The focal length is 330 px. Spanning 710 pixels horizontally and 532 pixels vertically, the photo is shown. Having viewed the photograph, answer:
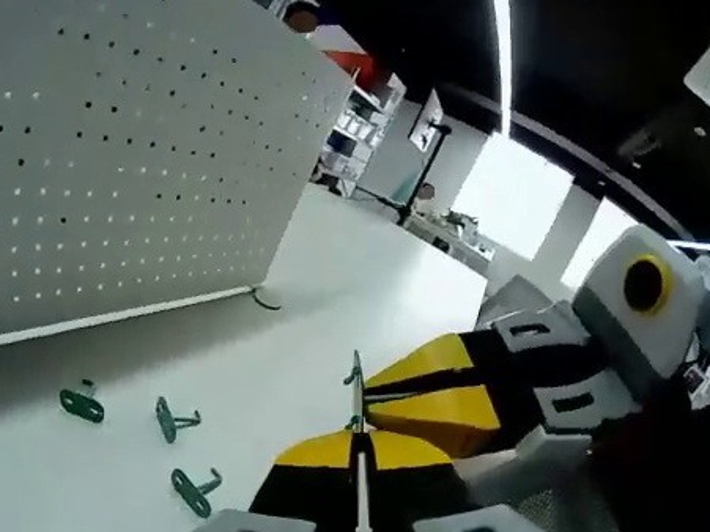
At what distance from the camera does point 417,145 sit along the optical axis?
212.7 centimetres

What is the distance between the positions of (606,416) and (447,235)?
3.454 metres

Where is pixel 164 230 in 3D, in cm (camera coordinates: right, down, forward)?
(-20.8, -4.0, 32.2)

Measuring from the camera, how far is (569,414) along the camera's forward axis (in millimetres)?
105

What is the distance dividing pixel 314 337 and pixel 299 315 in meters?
0.057

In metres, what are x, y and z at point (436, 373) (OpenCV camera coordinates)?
(0.032, 0.042, 0.124)

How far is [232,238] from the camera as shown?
0.426m

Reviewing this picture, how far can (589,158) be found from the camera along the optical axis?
12.921ft

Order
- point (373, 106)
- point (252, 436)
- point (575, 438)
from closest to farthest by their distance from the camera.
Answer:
point (575, 438), point (252, 436), point (373, 106)

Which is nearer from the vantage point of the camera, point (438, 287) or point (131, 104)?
point (131, 104)

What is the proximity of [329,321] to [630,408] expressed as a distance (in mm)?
496

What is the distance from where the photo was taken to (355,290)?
0.752m

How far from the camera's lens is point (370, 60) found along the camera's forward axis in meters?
4.138

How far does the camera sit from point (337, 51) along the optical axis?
377.1cm

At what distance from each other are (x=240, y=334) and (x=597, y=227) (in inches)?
237.22

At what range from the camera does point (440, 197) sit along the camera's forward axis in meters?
5.365

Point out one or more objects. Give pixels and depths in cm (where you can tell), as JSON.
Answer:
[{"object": "white perforated mounting plate", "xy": [87, 169], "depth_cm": 20.7}, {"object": "hook assembly", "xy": [358, 403]}]

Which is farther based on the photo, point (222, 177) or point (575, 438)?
point (222, 177)
